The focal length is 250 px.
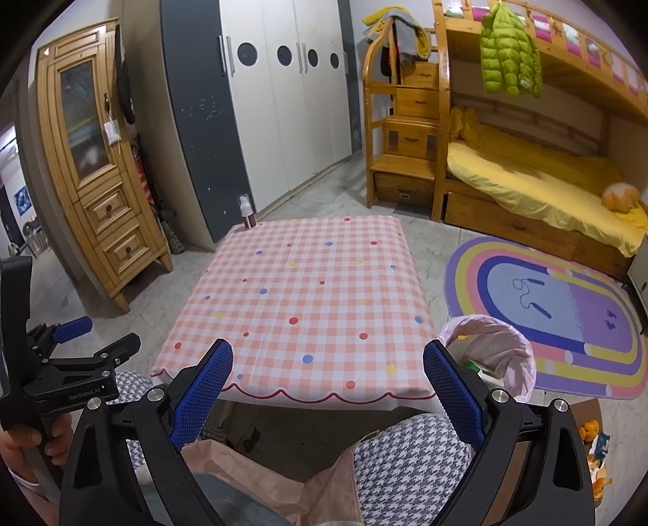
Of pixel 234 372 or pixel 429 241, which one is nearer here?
pixel 234 372

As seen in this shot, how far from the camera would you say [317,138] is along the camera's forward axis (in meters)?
1.884

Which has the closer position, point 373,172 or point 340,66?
point 373,172

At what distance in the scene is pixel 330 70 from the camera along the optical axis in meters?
1.681

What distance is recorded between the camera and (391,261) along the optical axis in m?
0.489

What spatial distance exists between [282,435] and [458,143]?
2.051 metres

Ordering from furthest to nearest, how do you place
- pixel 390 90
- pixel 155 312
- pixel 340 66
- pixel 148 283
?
pixel 340 66
pixel 390 90
pixel 148 283
pixel 155 312

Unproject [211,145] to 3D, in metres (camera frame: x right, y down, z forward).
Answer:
(-0.605, -0.677, 1.072)

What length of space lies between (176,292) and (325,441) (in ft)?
3.345

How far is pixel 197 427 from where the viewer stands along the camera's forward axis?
0.236ft

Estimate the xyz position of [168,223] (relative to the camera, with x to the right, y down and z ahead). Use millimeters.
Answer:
(-1010, -327, 1334)

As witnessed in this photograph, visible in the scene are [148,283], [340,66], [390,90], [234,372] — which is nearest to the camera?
[234,372]

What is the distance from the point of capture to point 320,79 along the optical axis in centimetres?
162.5

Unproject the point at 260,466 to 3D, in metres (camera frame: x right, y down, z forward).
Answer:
(-0.121, 0.345, 0.341)

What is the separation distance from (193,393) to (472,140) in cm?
228.5

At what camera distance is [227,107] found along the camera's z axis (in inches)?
41.54

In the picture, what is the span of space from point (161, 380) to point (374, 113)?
2.950 metres

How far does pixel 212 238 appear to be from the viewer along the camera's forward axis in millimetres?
1293

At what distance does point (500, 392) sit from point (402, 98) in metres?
2.155

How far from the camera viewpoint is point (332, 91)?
183.2cm

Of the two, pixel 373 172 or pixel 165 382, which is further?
pixel 373 172

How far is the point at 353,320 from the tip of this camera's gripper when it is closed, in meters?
0.264

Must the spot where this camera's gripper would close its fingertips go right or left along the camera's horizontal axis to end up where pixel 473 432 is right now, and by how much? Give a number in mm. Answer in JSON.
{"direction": "right", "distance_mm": 47}

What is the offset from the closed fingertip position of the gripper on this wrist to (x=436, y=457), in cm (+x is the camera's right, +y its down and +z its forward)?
(11.5, 15.7, 6.5)

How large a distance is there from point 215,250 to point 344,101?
191.5 cm

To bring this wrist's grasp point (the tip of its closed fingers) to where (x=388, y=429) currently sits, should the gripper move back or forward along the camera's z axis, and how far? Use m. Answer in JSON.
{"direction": "forward", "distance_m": 0.127}

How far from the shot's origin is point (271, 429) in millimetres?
626
